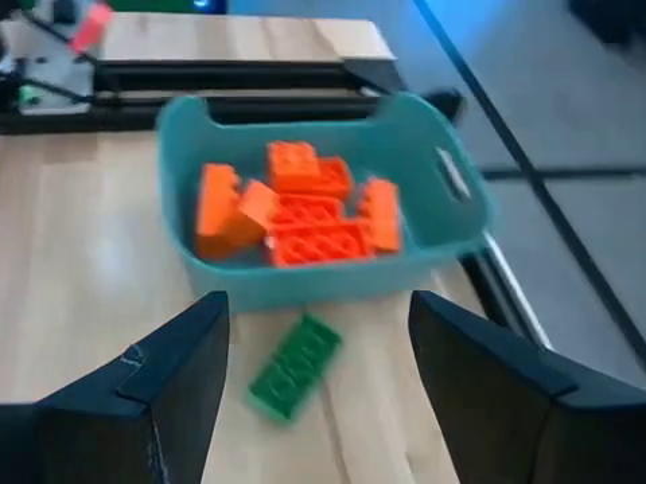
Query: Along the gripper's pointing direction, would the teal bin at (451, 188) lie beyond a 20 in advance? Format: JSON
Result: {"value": false}
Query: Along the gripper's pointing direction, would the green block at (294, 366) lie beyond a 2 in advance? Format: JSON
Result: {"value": true}
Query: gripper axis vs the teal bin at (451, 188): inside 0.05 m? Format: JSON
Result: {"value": false}
